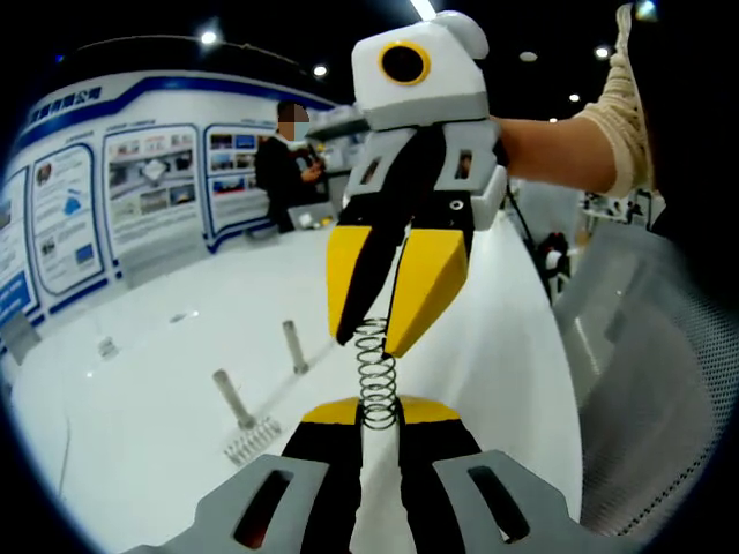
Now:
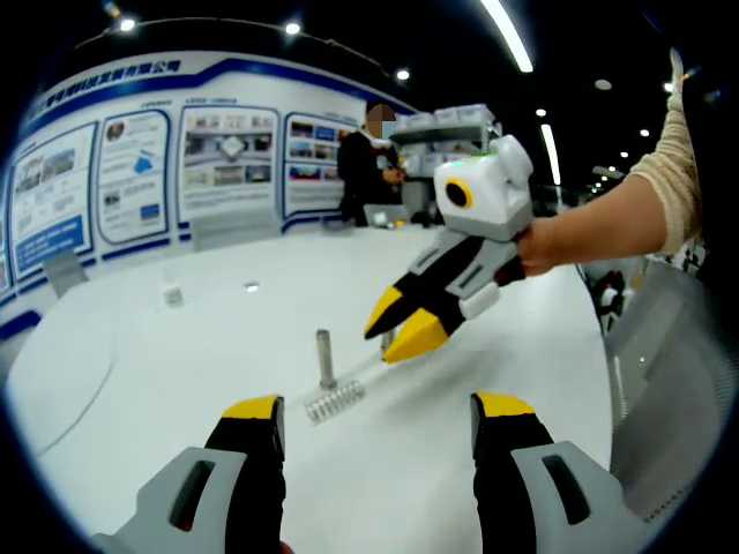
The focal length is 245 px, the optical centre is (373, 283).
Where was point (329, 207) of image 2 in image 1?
[257, 216]
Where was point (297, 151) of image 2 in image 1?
[218, 164]
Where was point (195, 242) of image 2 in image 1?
[127, 280]
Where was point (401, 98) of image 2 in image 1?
[319, 94]
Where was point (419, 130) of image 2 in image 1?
[340, 124]
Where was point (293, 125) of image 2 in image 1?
[212, 137]
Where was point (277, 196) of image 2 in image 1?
[204, 214]
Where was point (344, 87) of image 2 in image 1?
[261, 90]
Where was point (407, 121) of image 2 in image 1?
[326, 117]
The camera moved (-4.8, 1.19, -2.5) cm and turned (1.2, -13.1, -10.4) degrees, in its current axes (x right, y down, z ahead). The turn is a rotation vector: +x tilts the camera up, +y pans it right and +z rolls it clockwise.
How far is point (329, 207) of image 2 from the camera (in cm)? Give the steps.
In image 1: (257, 216)
Lens distortion: too large to triangulate
Estimated depth ≈ 252.7 cm
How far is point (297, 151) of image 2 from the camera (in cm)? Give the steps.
In image 1: (218, 164)
Lens distortion: too large to triangulate
Estimated depth ≈ 207.8 cm
